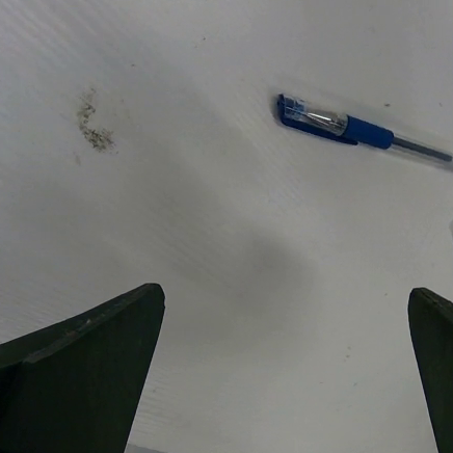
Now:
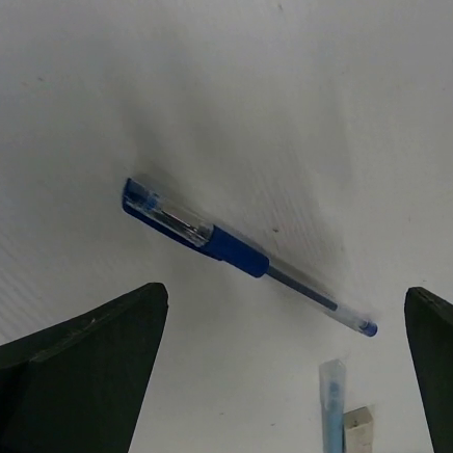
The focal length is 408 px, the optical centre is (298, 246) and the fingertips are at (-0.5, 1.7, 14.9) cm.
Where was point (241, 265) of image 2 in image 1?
[373, 142]
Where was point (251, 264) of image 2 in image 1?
[380, 139]
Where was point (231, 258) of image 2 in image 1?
[364, 138]
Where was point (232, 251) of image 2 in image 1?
[363, 133]
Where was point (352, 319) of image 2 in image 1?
out of view
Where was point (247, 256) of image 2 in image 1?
[376, 133]
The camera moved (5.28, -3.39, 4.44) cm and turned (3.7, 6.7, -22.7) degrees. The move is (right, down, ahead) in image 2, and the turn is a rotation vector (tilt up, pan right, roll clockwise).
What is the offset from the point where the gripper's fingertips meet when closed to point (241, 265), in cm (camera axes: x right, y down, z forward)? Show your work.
Same point in image 1: (373, 142)
Lens distortion: small
With the camera's turn undone = (373, 142) rotated by (-3.7, -6.7, 22.7) degrees = (353, 197)
Parallax in x = 353 - 241 = 112 px
Pixels from centre = 353 - 298 = 55 px
Depth = (focal length × move right - pixels from centre × move ahead) / parallax = (408 × 5.28 - 55 × 4.44) / 112 = (2154.24 - 244.2) / 112 = 1910.04 / 112 = 17.1 cm
Right of the camera = (x - centre x) × depth / focal length = (241 - 298) × 17.1 / 408 = -2.4 cm
Down from the camera = (y - centre y) × depth / focal length = (265 - 246) × 17.1 / 408 = 0.8 cm
Offset = (right, down, depth) - fingertips = (-2.4, 0.8, 17.1) - (-0.5, 1.7, 14.9) = (-1.9, -0.9, 2.2) cm
Between the fingers? no
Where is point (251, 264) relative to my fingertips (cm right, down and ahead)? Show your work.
Same point in image 1: (380, 139)
Lens distortion: small
With the camera's turn undone = (380, 139) rotated by (-3.7, -6.7, 22.7) degrees = (360, 197)
Parallax in x = 360 - 251 = 109 px
Pixels from centre = 360 - 298 = 62 px
Depth = (focal length × move right - pixels from centre × move ahead) / parallax = (408 × 5.28 - 62 × 4.44) / 109 = (2154.24 - 275.28) / 109 = 1878.96 / 109 = 17.2 cm
Right of the camera = (x - centre x) × depth / focal length = (251 - 298) × 17.2 / 408 = -2.0 cm
Down from the camera = (y - centre y) × depth / focal length = (264 - 246) × 17.2 / 408 = 0.8 cm
Offset = (right, down, depth) - fingertips = (-2.0, 0.8, 17.2) - (-0.5, 1.7, 14.9) = (-1.5, -0.9, 2.3) cm
Between the fingers? no
